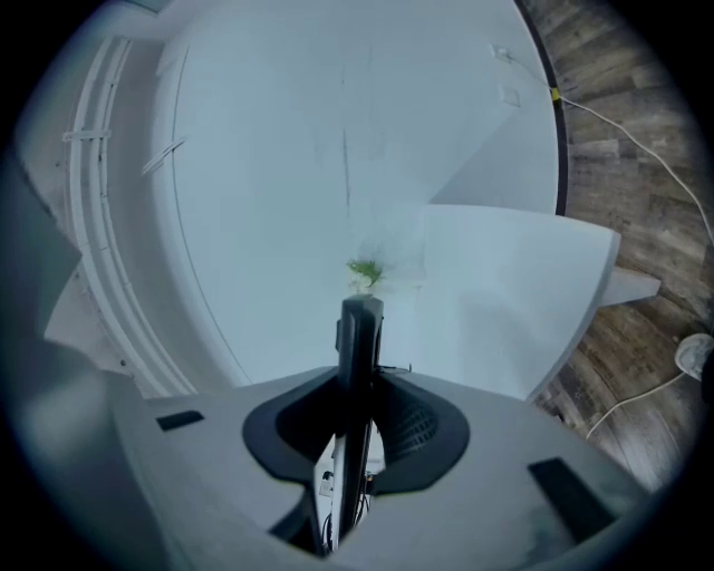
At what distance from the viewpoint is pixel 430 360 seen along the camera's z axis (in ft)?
1.871

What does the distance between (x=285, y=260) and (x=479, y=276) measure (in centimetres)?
78.8

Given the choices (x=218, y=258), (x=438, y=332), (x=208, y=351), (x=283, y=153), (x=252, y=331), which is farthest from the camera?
(x=208, y=351)

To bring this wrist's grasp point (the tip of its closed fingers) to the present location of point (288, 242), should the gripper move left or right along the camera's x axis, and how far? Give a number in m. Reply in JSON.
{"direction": "left", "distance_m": 0.323}

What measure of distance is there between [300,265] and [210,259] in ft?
2.103

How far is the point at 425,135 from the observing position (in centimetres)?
50.1

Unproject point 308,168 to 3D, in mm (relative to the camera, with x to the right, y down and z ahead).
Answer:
(-206, -471, 607)

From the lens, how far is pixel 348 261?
0.758 meters

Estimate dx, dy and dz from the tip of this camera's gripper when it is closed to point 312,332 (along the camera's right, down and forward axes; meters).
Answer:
(-0.264, 0.251, 0.862)

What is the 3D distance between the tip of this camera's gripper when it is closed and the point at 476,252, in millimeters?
325

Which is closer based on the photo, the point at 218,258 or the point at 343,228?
the point at 343,228

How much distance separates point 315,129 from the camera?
535 mm

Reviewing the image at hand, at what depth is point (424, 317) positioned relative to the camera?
68.0 cm

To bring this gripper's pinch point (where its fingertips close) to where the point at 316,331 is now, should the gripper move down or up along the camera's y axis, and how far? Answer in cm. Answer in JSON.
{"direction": "down", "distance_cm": 24.1}

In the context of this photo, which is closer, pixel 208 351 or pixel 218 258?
pixel 218 258

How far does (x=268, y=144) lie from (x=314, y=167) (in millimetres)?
259

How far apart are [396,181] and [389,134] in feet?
0.625

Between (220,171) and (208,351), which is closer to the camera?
(220,171)

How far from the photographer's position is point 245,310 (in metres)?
0.968

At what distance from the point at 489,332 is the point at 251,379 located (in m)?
1.884

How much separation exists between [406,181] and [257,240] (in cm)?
74.3

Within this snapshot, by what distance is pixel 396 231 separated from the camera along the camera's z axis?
67.7 centimetres

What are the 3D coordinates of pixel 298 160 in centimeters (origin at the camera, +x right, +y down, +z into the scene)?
(-25.0, -51.3, 59.3)

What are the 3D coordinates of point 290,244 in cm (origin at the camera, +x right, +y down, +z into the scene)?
(-31.9, -17.8, 75.6)

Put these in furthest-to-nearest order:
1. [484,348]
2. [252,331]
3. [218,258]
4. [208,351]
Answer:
1. [208,351]
2. [252,331]
3. [218,258]
4. [484,348]

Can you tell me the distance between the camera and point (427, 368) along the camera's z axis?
58.9 cm

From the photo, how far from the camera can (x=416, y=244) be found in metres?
0.688
